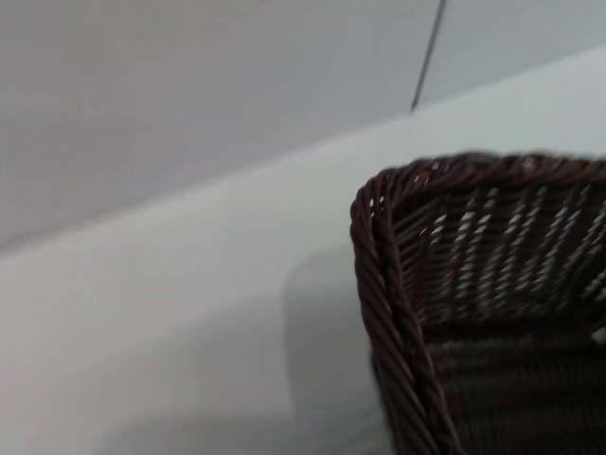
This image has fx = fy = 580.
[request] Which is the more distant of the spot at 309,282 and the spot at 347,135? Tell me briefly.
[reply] Probably the spot at 347,135.
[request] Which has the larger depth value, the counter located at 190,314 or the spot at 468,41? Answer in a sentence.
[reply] I'd go with the spot at 468,41.
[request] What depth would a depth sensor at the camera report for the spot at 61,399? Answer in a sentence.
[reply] It's roughly 33.1cm from the lens.
